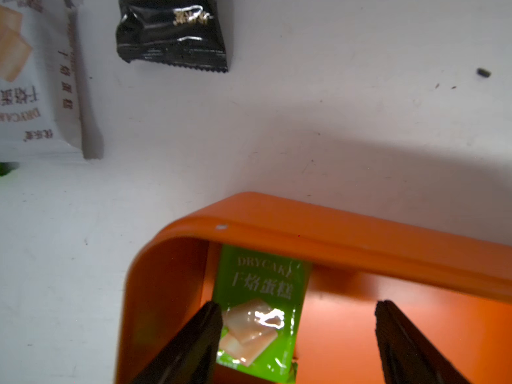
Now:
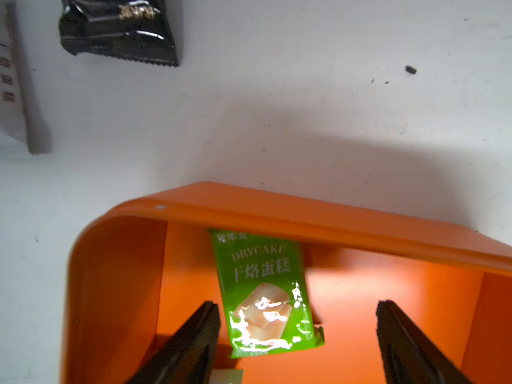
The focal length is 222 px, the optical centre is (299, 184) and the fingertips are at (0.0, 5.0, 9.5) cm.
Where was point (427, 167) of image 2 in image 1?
[498, 183]
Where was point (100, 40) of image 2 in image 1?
[153, 47]
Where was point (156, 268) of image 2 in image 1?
[199, 283]
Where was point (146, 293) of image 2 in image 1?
[188, 308]
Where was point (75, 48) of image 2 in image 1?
[129, 56]
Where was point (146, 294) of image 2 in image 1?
[188, 309]
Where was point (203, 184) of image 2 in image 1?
[248, 195]
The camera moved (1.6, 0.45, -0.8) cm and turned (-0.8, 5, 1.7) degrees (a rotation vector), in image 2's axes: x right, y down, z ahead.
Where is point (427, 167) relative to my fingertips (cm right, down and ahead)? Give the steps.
Match in image 1: (498, 183)
Lens distortion: small
With the camera's turn undone = (498, 183) rotated by (0.8, -5, -1.7) degrees = (465, 175)
Disparity in x = 465 - 427 = 38 px
Pixels from centre = 465 - 299 = 166 px
Depth = (focal length · move right - pixels from centre · move ahead) / disparity = (222 · 1.6 - 166 · (-0.8)) / 38 = (355.2 - (-132.8)) / 38 = 488 / 38 = 12.8 cm
Right of the camera = (x - centre x) · depth / focal length = (427 - 299) · 12.8 / 222 = 7.4 cm
Down from the camera = (y - centre y) · depth / focal length = (167 - 184) · 12.8 / 222 = -1.0 cm
Offset = (right, down, depth) - fingertips = (7.4, -1.0, 12.8) - (0.0, 5.0, 9.5) = (7.4, -6.0, 3.3) cm
Would the fingertips close on that exact spot? no
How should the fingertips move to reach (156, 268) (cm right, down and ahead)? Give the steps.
Match in image 1: (199, 283)
Lens distortion: small
With the camera's turn undone = (199, 283) rotated by (0.8, -5, -1.7) degrees = (179, 287)
Disparity in x = 179 - 156 = 23 px
Pixels from centre = 179 - 299 = -120 px
Depth = (focal length · move right - pixels from centre · move ahead) / disparity = (222 · 1.6 - (-120) · (-0.8)) / 23 = (355.2 - 96) / 23 = 259.2 / 23 = 11.3 cm
Right of the camera ≈ -7.3 cm
Down from the camera ≈ 4.0 cm
Offset = (right, down, depth) - fingertips = (-7.3, 4.0, 11.3) - (0.0, 5.0, 9.5) = (-7.3, -1.0, 1.8) cm
Would the fingertips close on that exact spot? no
